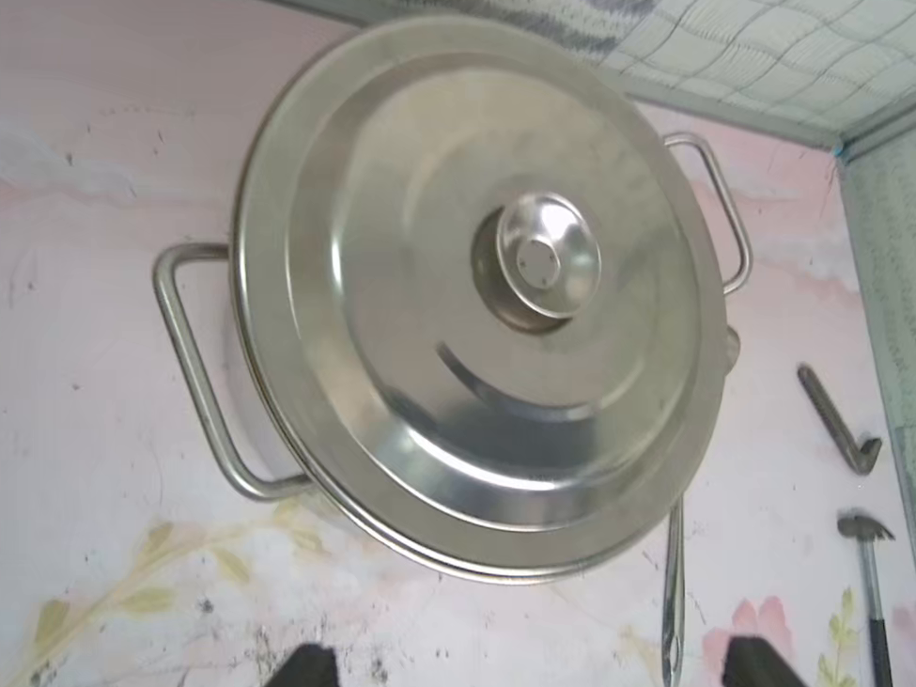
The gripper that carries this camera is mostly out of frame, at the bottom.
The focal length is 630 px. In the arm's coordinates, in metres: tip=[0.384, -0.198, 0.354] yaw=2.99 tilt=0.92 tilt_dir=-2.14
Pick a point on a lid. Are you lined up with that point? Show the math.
Lid: at (479, 314)
Going straight down, the gripper lands at: (265, 590)
Offset right in the picture: about 0.053 m
Offset up in the picture: about 0.110 m
Picture right, in the arm's axes = (cos(yaw), sin(yaw)) = (cos(2.99), sin(2.99)) = (-0.989, 0.151)
Picture up, in the arm's axes = (-sin(yaw), cos(yaw)) = (-0.151, -0.989)
Move = offset right * picture right + offset up * picture up = 0.053 * (-0.989, 0.151) + 0.110 * (-0.151, -0.989) = (-0.069, -0.101) m
Target = tip + move = (0.384, -0.198) + (-0.069, -0.101) = (0.315, -0.299) m
Distance to move = sqrt((-0.069)^2 + (-0.101)^2) = 0.122 m
Lined up (within 0.02 m)? 0.122 >= 0.02, so no
